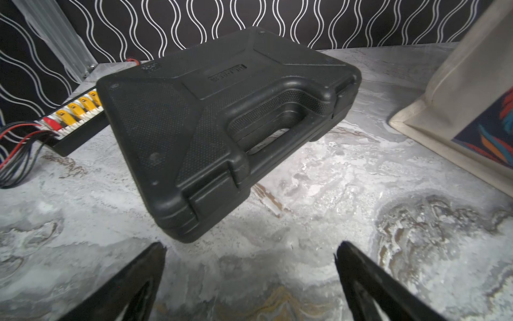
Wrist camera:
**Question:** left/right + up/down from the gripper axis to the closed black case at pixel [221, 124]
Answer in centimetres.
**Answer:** left 2.5 centimetres, up 4.3 centimetres

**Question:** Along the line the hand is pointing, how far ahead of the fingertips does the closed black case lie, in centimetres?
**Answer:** roughly 7.4 centimetres

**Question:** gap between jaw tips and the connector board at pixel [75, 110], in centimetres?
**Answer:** roughly 27.8 centimetres

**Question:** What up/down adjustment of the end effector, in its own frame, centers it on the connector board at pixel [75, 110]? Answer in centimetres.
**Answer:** up 3.1 centimetres

